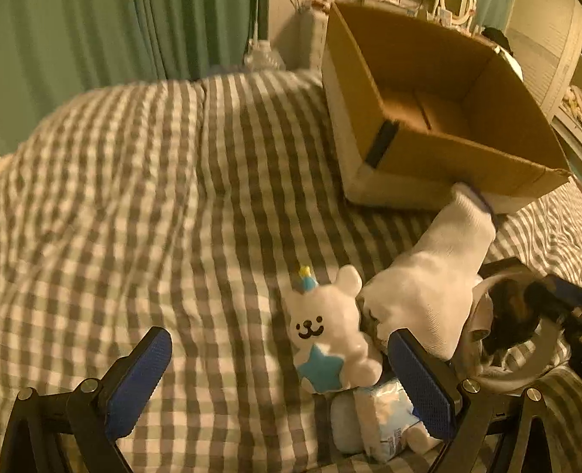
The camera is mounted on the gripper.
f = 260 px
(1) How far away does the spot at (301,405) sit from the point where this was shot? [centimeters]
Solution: 13.8 cm
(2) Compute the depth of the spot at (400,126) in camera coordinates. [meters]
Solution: 0.118 m
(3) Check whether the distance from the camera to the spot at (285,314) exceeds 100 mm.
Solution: yep
